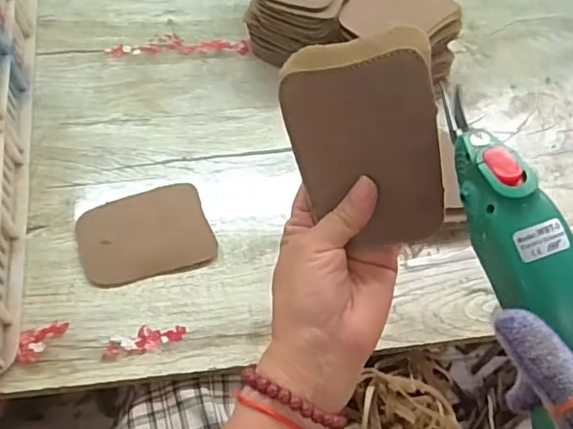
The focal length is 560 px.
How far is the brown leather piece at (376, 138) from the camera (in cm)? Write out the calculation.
Opposite edges: (362, 37), (360, 247)
Actual size ≈ 12.3 cm
Apparent size = sqrt((362 - 360)^2 + (247 - 37)^2) = 210 px
Distance from the camera = focal length * actual size / apparent size = 560 * 12.3 / 210 = 32.8 cm
